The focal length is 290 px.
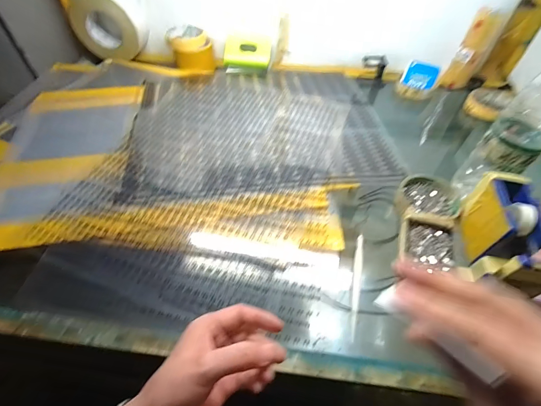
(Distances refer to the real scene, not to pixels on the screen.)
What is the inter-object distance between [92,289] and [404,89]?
26.10 inches

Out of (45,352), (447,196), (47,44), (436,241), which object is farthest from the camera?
(45,352)

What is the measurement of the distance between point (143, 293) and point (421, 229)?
360 mm

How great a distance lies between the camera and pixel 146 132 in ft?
1.699

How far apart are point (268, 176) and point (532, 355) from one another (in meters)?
0.354

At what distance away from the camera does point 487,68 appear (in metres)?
0.693

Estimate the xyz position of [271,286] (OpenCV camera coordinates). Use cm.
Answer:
(0.2, 9.6, 33.8)

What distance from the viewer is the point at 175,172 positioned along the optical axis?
452 mm

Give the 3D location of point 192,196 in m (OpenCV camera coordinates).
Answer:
(-0.111, -0.009, 0.421)

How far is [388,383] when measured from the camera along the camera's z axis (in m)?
0.295

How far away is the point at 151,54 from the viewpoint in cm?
72.3

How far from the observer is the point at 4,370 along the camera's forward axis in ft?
2.925

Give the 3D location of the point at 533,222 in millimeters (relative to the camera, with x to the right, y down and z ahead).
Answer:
(286, 21, 318)

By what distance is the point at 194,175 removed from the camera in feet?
1.472

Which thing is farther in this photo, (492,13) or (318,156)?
(492,13)

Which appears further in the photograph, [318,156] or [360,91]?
[360,91]

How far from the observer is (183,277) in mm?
346

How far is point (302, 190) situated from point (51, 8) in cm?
93.3

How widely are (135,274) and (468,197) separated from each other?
43.9 cm

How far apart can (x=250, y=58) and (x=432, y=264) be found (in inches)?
21.41

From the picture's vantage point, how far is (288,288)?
336mm

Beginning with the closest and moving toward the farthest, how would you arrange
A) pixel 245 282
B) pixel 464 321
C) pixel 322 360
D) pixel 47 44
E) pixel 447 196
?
pixel 464 321, pixel 322 360, pixel 245 282, pixel 447 196, pixel 47 44

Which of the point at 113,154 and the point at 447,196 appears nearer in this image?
the point at 447,196
